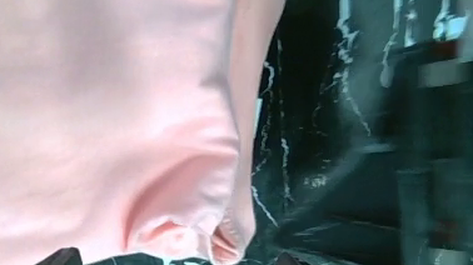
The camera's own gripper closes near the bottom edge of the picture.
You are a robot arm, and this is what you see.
Is the shirt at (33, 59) at a distance of less than 20 cm from the tips of the gripper fingers?
[1] Yes
[2] No
[1]

